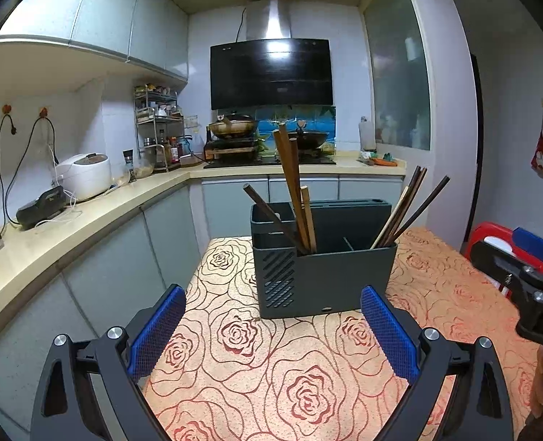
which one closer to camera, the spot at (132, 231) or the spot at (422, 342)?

The spot at (422, 342)

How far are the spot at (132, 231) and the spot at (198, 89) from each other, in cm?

130.5 centimetres

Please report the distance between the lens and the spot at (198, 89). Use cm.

144.9 centimetres

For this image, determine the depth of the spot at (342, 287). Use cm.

30.4 centimetres

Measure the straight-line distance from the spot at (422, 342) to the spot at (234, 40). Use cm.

189.1 centimetres

